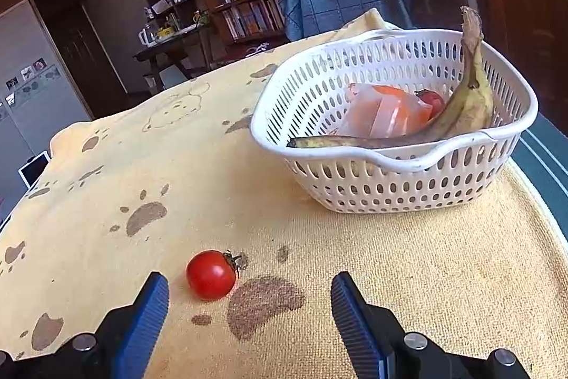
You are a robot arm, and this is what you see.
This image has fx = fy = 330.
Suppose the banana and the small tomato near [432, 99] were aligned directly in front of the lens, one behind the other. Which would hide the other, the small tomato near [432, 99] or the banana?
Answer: the banana
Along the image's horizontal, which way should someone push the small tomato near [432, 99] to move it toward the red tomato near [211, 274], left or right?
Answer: left
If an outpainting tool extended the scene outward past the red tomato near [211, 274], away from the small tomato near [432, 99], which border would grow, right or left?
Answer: left
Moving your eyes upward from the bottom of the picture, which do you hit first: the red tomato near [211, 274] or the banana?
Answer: the red tomato
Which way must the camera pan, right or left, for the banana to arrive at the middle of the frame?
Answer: right
